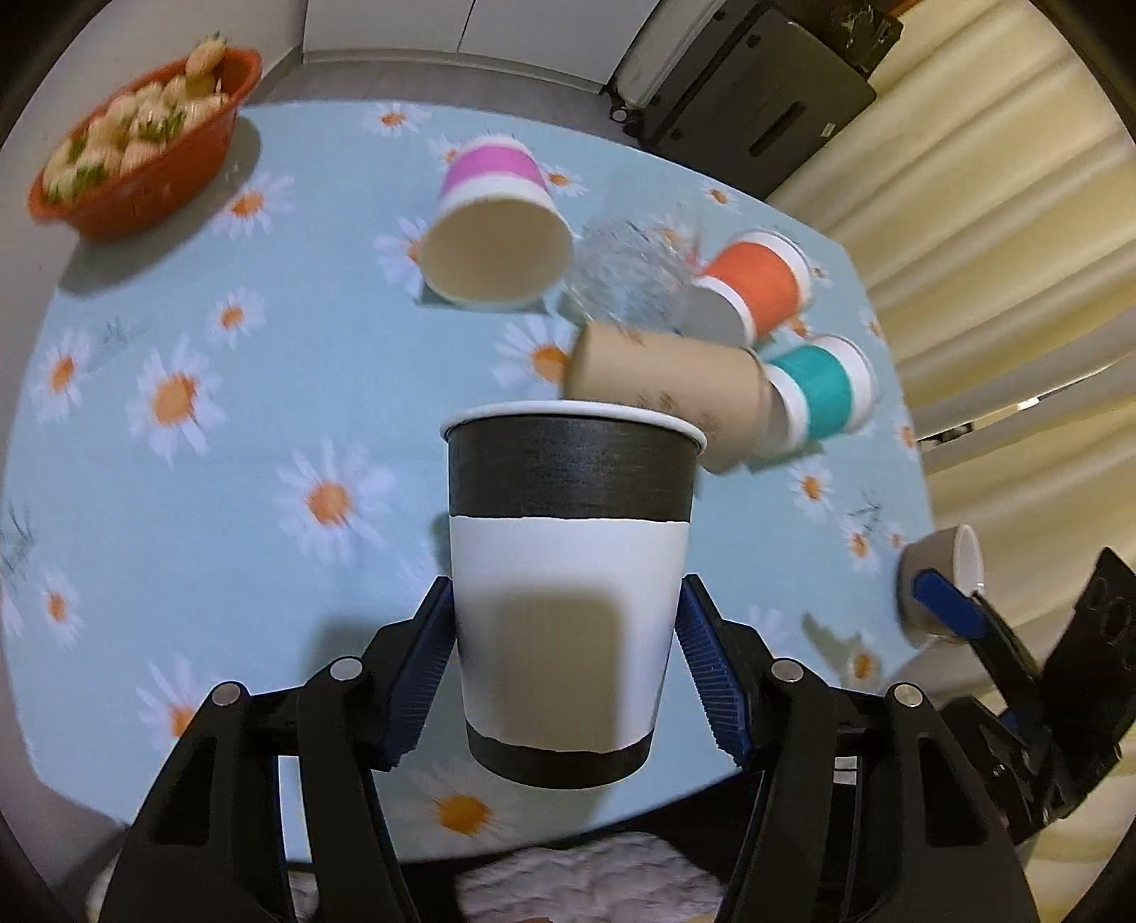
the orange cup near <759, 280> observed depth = 9.4 inches
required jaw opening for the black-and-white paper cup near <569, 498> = 2.1 inches
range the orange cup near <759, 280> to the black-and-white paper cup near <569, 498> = 9.0 inches
